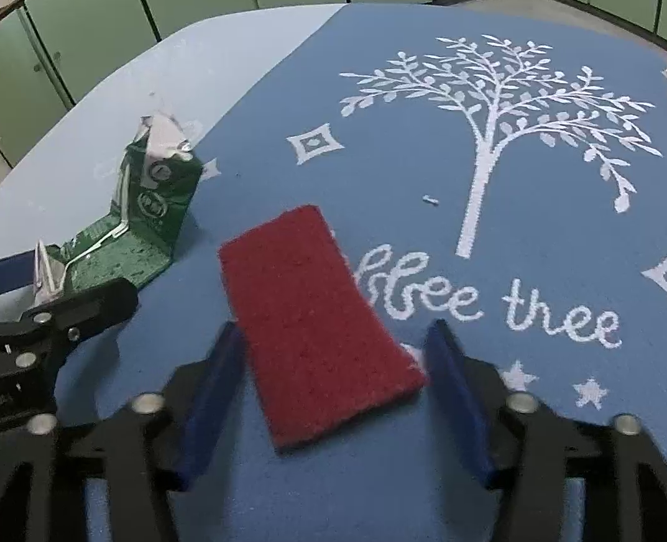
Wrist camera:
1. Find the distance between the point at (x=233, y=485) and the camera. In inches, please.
4.2
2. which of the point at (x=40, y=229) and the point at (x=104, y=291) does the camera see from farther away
point at (x=40, y=229)
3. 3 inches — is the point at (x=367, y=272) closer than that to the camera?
no
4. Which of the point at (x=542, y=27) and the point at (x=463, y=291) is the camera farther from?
point at (x=542, y=27)
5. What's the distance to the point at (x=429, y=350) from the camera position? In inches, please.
4.6
